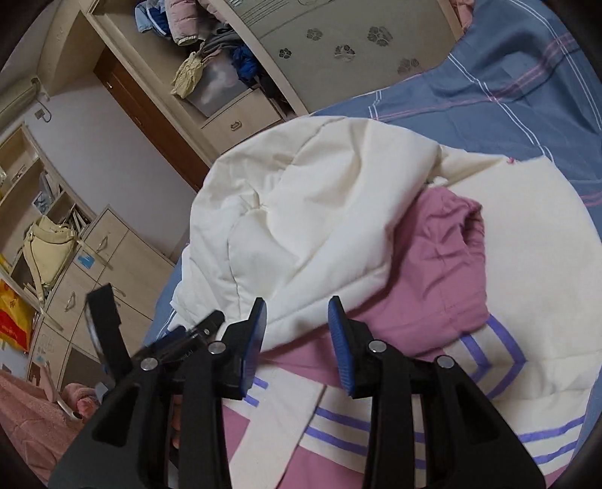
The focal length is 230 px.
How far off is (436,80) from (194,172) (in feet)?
6.467

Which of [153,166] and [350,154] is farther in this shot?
[153,166]

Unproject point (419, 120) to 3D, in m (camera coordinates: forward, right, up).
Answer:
(0.373, 0.247, 0.255)

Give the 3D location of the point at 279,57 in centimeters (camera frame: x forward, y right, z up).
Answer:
(69.0, -7.3, 74.4)

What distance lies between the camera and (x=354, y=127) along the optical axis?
22.9 centimetres

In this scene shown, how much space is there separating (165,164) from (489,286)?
7.549 ft

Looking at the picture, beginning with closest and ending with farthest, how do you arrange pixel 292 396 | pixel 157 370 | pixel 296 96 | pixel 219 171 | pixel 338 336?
pixel 157 370 < pixel 338 336 < pixel 292 396 < pixel 219 171 < pixel 296 96

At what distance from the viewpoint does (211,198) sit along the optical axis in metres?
0.269

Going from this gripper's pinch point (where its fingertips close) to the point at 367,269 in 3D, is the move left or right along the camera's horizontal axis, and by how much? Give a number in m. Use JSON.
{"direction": "right", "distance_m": 0.047}

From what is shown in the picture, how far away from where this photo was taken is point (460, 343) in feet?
0.402

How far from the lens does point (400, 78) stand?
26.08 inches

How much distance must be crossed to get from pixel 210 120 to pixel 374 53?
859 mm

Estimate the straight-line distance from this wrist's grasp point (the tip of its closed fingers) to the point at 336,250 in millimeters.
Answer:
56

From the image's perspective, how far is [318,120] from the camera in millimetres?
248

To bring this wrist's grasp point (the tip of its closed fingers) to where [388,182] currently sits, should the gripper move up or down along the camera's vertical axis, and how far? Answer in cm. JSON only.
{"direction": "up", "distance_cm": 8.9}

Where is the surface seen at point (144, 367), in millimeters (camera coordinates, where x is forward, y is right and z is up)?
(60, -54, -43)

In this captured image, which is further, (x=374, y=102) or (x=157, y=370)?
(x=374, y=102)

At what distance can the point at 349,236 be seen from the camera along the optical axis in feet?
0.544

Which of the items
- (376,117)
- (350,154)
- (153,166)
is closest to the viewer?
(350,154)

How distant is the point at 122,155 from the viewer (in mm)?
1424

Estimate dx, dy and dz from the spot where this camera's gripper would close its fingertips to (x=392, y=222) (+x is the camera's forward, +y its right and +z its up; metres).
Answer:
(0.029, 0.068, 0.053)

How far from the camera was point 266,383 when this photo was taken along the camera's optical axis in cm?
18.6

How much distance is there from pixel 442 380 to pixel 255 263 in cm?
17.2

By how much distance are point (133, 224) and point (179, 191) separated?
1.864ft

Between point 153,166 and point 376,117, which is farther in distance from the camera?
point 153,166

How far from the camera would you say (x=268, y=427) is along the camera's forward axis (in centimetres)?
15.2

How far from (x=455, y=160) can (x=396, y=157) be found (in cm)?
9.4
